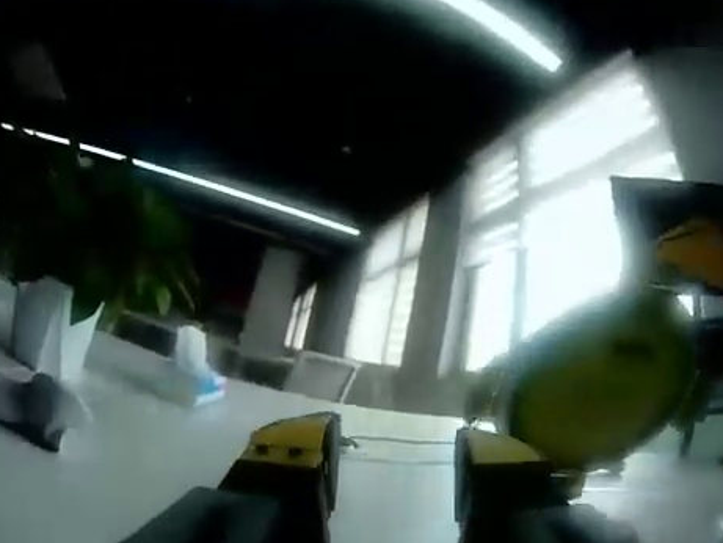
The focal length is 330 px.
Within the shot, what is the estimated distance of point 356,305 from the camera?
4.552m

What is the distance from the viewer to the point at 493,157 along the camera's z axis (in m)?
2.464

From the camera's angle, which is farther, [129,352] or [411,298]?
[411,298]

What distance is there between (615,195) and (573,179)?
1.028m

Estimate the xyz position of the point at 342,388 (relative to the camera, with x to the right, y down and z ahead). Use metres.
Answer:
(-0.117, 0.678, 1.857)

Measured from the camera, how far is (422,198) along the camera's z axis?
139.47 inches

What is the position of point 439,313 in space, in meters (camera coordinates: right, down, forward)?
(0.607, 0.322, 2.523)

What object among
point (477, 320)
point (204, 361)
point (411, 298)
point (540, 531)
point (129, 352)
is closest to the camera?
point (540, 531)

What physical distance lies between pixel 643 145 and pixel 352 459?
6.006 ft

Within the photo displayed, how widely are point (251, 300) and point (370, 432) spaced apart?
4604 millimetres

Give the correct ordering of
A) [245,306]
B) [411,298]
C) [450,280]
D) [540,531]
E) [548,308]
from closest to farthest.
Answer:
[540,531] → [548,308] → [450,280] → [411,298] → [245,306]

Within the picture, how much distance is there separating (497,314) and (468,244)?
2.295 ft

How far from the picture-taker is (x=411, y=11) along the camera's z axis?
65.13 inches

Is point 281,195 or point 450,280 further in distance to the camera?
point 281,195

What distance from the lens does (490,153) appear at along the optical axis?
8.323 feet

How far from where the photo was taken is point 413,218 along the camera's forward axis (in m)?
3.678

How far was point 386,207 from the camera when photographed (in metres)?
4.081

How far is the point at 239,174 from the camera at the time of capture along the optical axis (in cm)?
361.2

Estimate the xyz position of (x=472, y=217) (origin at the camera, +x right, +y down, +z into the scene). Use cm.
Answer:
(88.7, -43.8, 254.0)

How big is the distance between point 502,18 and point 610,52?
85.5 cm

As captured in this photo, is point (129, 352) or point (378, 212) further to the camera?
point (378, 212)

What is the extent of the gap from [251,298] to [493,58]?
14.635 ft

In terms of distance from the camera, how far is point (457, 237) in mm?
2627
